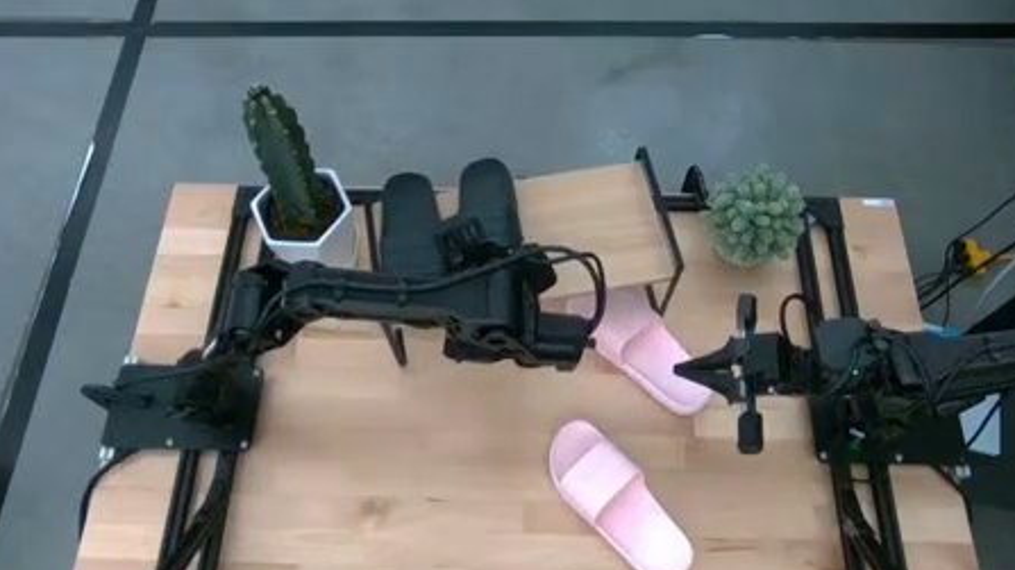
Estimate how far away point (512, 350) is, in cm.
73.1
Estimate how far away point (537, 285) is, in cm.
83.3
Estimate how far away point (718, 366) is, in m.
0.89
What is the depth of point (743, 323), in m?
0.88
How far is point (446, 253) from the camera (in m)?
0.82
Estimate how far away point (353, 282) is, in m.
0.69
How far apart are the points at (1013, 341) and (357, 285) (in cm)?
70.1
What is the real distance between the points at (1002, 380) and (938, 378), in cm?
13.2
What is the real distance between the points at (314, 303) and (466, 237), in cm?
19.9
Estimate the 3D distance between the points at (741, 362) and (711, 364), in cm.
3.4
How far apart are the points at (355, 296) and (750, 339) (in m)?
0.43
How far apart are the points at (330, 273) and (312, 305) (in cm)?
3.6
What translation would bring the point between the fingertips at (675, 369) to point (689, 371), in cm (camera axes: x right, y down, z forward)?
1.4, 0.2, -1.4
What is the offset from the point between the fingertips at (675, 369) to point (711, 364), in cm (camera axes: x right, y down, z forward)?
4.2, -0.6, -1.1
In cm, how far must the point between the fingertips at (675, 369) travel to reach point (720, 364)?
5.4
